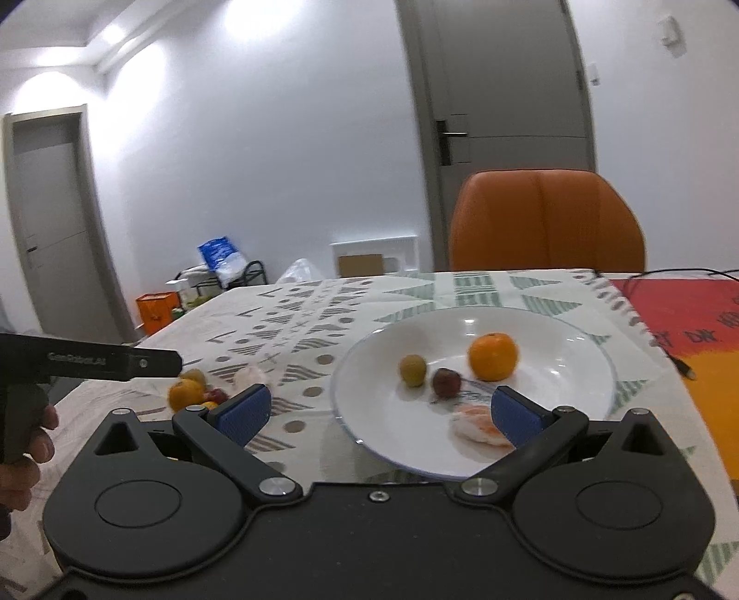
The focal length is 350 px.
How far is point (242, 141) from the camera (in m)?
1.73
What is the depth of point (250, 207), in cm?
188.9
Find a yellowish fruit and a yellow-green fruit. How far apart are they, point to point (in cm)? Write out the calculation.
Yellowish fruit: at (185, 392), depth ≈ 27.2 cm
Yellow-green fruit: at (411, 367), depth ≈ 27.5 cm
Gap across the image ≈ 20.5 cm
Depth gap = 27.5 - 27.2 = 0.3 cm
Straight-line distance = √(gap across the image² + depth gap²) = √(20.5² + 0.3²) = 20.5 cm
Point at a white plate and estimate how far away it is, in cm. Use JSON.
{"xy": [401, 423], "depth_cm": 24.2}
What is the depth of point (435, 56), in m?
1.35
